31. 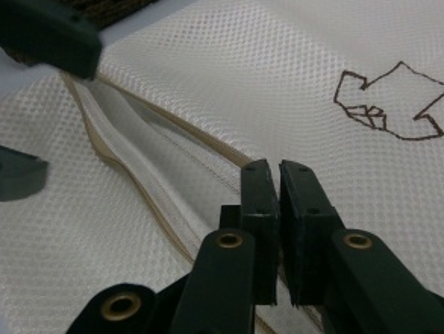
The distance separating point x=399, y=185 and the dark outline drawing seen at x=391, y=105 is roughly 50 mm.
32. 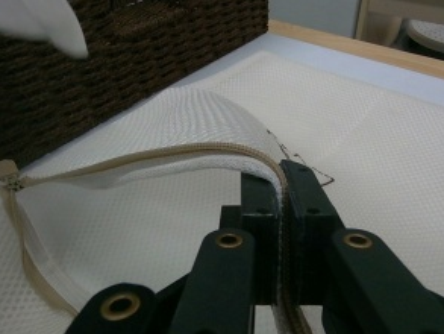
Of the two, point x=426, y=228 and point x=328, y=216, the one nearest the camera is point x=328, y=216.
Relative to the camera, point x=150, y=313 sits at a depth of 55 mm.
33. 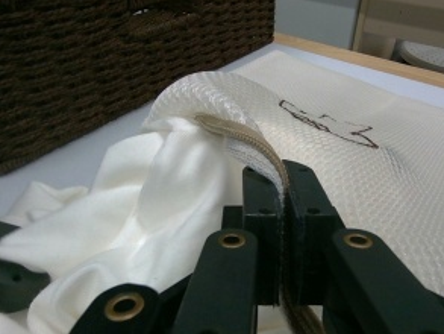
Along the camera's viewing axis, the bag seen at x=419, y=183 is 225 mm out.
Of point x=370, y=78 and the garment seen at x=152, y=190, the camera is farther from point x=370, y=78.
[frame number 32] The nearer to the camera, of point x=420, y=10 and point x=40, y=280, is point x=40, y=280.
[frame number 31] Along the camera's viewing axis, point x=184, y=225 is 130 mm out.
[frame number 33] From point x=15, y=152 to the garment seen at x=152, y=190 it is 184 mm.
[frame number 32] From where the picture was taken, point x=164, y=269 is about 195 mm away.
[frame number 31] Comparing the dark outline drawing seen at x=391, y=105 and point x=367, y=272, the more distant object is the dark outline drawing seen at x=391, y=105.
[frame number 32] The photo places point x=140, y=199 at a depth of 236 mm.
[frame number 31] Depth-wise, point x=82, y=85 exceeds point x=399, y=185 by 56 mm.
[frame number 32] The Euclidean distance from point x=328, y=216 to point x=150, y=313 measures 43 mm.
